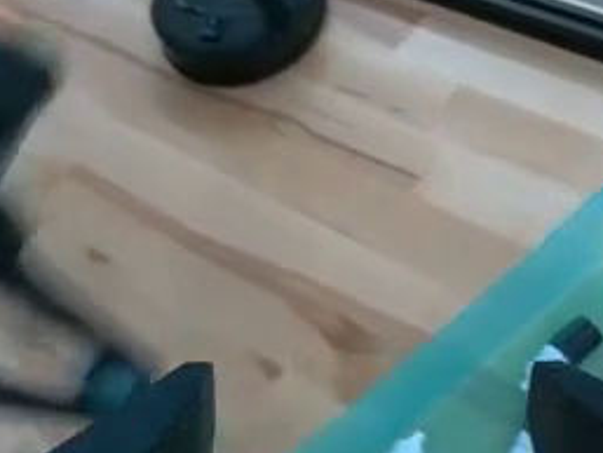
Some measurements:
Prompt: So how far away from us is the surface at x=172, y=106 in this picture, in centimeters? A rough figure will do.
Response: Depth: 56 cm.

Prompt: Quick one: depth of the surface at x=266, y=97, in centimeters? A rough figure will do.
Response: 54 cm or so.

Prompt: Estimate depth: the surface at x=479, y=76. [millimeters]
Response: Depth: 509 mm.

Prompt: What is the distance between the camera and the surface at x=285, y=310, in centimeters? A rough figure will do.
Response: Around 45 cm.

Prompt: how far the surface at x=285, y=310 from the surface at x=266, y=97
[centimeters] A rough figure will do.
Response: Around 17 cm, point to point.

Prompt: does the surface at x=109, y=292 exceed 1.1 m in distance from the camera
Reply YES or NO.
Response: NO

